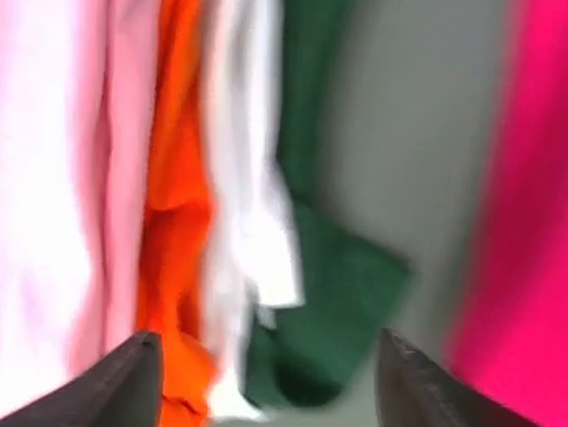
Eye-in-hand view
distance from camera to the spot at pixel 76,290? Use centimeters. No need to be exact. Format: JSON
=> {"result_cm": 16}
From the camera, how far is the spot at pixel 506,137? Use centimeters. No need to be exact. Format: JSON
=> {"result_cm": 22}
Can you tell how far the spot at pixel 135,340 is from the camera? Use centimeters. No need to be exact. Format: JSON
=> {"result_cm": 13}
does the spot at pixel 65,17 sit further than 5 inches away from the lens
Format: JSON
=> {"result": true}
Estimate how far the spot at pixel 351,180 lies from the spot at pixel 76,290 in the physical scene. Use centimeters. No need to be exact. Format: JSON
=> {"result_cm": 10}
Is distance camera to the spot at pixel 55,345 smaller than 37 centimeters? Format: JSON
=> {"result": true}
